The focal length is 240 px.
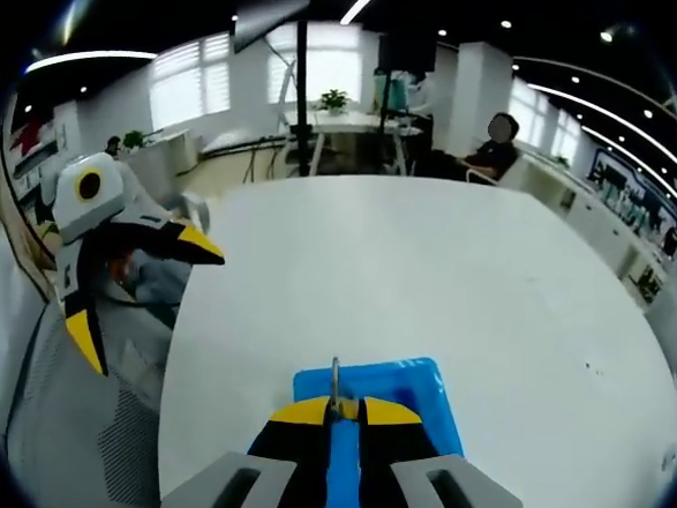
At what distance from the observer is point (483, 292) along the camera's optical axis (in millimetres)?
329

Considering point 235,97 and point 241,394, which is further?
point 235,97

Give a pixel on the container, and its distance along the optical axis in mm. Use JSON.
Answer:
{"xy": [414, 382], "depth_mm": 198}

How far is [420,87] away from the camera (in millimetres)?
1846

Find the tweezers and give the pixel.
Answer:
(335,387)

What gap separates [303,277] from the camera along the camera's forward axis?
341 millimetres

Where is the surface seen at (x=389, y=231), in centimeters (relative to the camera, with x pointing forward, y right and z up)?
(44.9, 9.5, 4.3)

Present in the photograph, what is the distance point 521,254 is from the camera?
0.426 meters

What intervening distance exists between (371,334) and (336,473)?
0.162 meters

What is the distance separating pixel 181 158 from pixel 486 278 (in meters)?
3.960

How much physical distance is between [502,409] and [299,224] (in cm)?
43.7

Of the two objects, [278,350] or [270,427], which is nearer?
[270,427]

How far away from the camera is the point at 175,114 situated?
2872mm

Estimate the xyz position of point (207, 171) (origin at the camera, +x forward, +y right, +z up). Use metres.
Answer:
(2.985, -1.872, 1.228)

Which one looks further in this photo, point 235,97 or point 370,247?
point 235,97

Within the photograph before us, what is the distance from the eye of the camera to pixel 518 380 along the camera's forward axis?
20.8 centimetres

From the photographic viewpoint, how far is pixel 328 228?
448mm

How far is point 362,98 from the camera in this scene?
332.7cm

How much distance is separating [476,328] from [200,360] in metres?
0.349
